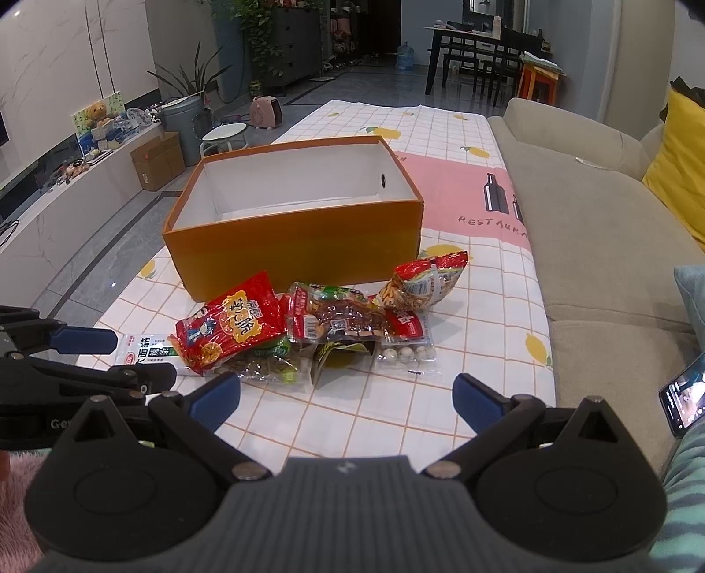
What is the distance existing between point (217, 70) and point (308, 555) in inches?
121.77

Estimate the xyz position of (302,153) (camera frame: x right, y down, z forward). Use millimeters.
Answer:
(-70, -225, 478)

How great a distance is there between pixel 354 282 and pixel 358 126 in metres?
0.64

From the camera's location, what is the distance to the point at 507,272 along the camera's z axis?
429 millimetres

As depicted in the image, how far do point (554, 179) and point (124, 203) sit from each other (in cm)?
189.4

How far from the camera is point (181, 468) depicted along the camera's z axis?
5.2 centimetres

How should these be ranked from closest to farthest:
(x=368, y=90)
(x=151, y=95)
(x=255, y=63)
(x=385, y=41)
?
(x=151, y=95) < (x=255, y=63) < (x=368, y=90) < (x=385, y=41)

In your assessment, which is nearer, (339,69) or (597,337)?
(597,337)

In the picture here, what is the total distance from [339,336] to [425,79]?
13.612ft

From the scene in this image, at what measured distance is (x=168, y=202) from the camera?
1407mm

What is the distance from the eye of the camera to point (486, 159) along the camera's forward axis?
0.69m

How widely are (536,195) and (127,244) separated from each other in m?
1.49

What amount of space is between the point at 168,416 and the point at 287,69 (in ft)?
11.57

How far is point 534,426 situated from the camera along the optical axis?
75 millimetres

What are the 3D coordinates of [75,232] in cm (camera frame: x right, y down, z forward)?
(-130.7, -31.4, 116.7)

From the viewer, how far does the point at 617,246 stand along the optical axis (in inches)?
18.73

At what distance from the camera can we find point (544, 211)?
1.806 feet

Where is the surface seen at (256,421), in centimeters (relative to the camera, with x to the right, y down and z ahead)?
(-8.9, 12.0, 29.9)

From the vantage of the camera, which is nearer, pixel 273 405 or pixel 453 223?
pixel 273 405

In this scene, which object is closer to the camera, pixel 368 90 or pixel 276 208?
pixel 276 208

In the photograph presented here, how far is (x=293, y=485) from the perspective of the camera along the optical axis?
52 mm

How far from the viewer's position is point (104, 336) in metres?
0.18

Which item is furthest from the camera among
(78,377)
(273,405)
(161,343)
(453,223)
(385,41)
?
(385,41)
